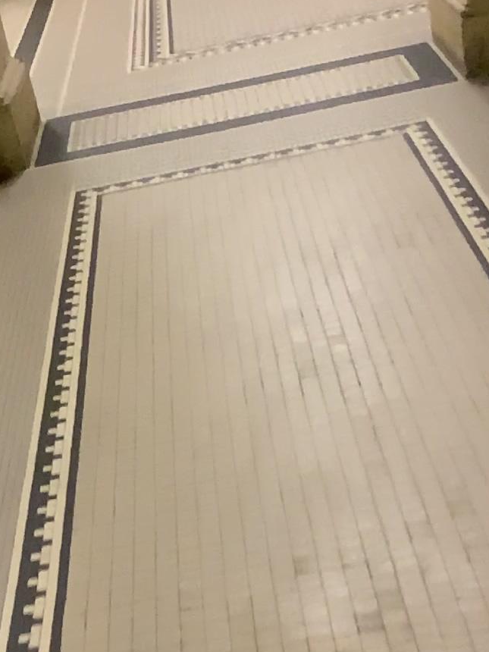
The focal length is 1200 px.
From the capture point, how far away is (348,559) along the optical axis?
7.04 ft

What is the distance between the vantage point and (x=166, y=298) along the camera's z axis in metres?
3.27

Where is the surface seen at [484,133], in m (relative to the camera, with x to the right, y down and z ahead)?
(0.79, -0.63, 4.03)

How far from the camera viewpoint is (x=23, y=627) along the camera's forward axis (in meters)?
2.12

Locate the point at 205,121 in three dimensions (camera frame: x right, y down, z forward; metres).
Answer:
(-0.15, -0.79, 4.67)

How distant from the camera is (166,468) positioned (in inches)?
98.8

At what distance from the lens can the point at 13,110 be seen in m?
4.54

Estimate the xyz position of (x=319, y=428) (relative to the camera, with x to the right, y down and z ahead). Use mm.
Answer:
(159, 217, 2550)

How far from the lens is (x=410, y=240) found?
3345 millimetres

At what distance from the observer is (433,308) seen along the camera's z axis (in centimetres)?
295

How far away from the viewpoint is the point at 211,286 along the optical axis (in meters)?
3.29

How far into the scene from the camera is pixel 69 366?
3006 mm
